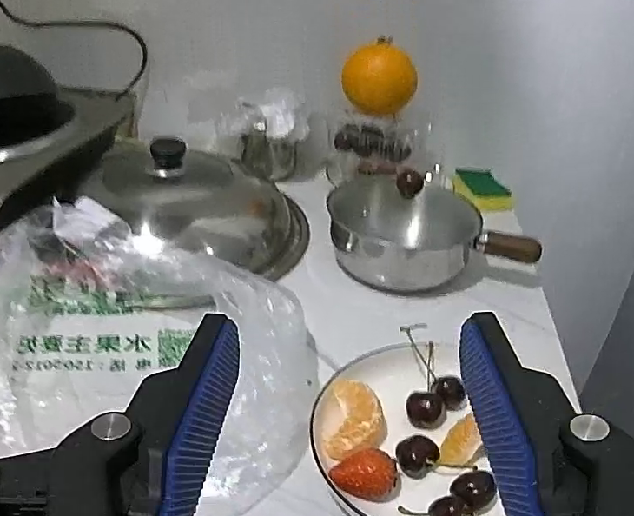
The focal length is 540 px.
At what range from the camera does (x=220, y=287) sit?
43.7cm

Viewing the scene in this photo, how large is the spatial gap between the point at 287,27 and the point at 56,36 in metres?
0.42

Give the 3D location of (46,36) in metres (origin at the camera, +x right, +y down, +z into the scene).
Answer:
(-0.490, -0.375, 0.807)

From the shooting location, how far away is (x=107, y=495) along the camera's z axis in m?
0.07

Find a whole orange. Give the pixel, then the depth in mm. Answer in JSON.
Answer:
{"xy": [379, 78], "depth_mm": 608}

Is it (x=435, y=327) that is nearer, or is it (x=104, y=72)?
(x=435, y=327)

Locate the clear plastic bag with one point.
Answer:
[96, 337]

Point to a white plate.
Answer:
(383, 515)

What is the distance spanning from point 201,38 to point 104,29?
0.18 meters

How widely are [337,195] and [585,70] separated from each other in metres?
0.45

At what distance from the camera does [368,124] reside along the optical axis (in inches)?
26.31

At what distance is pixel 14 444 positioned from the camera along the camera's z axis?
32.9cm

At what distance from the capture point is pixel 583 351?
0.95 metres

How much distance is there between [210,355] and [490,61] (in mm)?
738

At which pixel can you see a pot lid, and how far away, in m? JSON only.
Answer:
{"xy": [192, 207], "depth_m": 0.550}

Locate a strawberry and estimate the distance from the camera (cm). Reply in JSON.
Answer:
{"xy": [363, 472], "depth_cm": 31.4}

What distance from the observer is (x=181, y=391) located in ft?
0.31

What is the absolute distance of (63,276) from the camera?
48.0 cm

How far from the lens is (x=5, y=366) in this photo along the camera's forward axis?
375mm

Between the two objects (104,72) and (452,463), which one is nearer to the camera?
(452,463)

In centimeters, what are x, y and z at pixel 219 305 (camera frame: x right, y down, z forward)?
(-8.3, 4.1, 45.3)

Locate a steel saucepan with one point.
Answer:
[405,241]

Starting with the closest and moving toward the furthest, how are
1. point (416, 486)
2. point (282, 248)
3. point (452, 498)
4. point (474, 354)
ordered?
point (474, 354)
point (452, 498)
point (416, 486)
point (282, 248)
